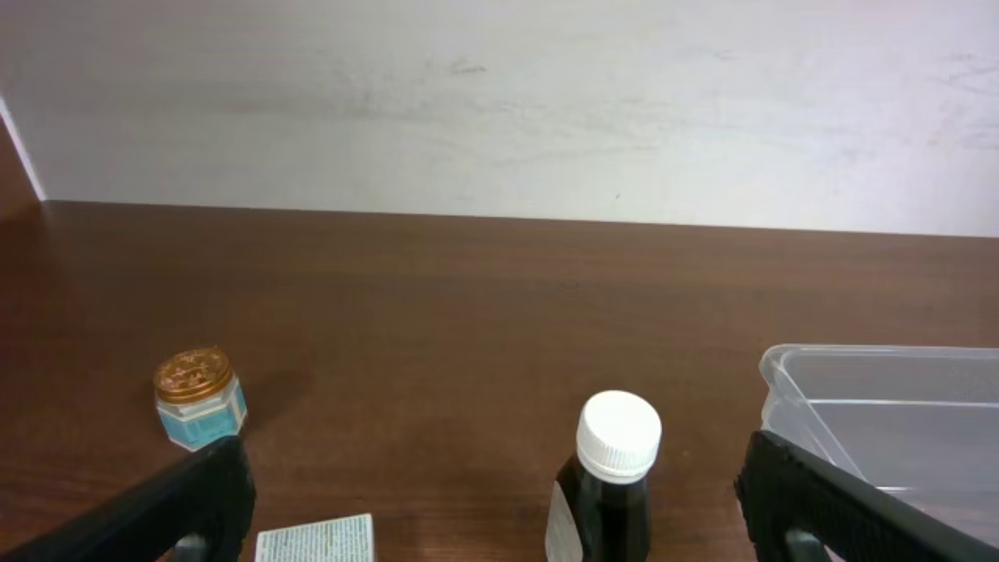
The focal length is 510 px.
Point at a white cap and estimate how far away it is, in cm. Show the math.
Location: (618, 431)
Edge pixels: (609, 481), (627, 392)
Size in pixels = sqrt((627 - 609)^2 + (481 - 392)^2) = 91 px
True size ≈ 3.4 cm
Depth = focal length * true size / size in pixels = 510 * 3.4 / 91 = 19.1 cm
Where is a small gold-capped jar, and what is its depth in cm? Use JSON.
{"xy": [199, 392], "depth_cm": 28.0}
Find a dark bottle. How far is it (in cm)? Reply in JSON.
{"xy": [598, 514], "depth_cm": 19.2}
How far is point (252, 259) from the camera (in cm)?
50.9
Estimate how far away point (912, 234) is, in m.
0.639
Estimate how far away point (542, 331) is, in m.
0.424
